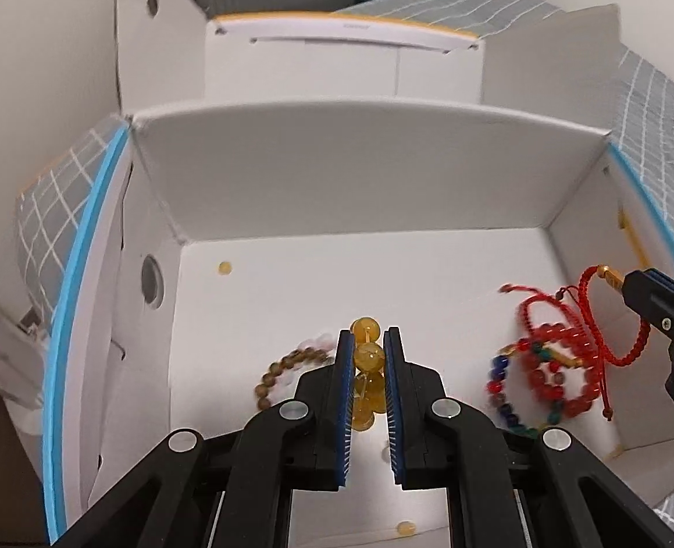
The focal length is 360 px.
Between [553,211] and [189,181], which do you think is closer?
[189,181]

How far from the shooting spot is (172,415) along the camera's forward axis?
205 mm

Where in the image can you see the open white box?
(370, 178)

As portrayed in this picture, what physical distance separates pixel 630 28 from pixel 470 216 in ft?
3.513

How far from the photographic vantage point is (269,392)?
0.647ft

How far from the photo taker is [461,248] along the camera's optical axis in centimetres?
28.2

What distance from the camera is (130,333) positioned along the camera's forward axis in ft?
0.560

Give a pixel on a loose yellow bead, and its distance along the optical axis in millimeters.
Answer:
[223,268], 258 millimeters

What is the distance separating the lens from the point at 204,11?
459 mm

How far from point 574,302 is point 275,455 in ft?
0.958

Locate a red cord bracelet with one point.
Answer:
(610,329)

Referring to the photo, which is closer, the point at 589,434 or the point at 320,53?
the point at 589,434

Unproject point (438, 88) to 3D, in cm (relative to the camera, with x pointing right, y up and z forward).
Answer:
(12.3, 23.1, 38.9)

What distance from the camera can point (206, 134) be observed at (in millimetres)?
184

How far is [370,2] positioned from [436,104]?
2.291 feet

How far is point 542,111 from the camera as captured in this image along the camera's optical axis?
28.2 cm

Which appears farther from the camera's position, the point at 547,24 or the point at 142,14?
the point at 547,24

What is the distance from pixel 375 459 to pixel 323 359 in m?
0.071

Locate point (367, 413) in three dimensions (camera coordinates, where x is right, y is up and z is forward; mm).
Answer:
(10, -48, 117)

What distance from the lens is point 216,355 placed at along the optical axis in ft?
0.742
